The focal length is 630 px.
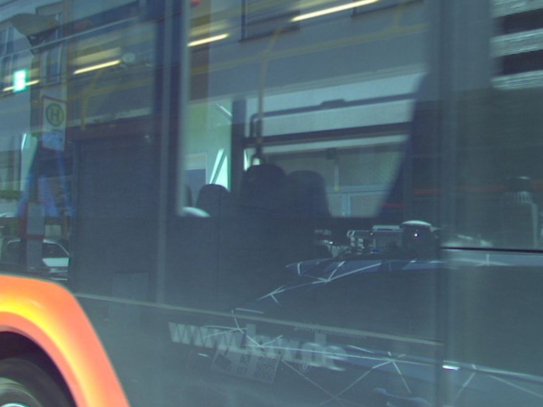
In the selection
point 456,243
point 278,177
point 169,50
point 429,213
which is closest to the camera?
point 429,213

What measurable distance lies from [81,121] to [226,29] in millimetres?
690

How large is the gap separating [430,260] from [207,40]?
2.56 m

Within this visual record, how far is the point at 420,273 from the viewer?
3776 mm

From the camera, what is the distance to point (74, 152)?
2156mm

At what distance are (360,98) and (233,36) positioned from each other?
46 centimetres

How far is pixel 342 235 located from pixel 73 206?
1.42 m

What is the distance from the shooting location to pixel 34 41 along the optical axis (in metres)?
2.31

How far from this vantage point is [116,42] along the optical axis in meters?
2.10

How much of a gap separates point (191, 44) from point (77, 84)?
0.59m

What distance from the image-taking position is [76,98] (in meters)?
2.48

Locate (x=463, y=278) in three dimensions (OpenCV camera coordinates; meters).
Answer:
(1.12, 0.43, 3.86)

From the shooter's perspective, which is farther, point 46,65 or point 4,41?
point 46,65

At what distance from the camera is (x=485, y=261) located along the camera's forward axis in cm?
369

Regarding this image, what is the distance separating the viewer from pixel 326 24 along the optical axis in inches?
64.9

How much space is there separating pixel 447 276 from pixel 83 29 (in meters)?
2.59

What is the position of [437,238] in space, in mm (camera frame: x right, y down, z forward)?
(996, 202, 3944)

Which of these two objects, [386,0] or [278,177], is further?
[278,177]

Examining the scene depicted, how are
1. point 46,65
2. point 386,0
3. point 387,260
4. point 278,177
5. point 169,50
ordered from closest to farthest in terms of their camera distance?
point 386,0 < point 278,177 < point 169,50 < point 387,260 < point 46,65

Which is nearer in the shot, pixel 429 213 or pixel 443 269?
pixel 429 213

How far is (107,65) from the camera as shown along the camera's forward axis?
2.12 m

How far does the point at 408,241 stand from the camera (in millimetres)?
3921

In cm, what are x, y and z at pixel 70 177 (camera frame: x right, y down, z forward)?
(-80, -10, 242)
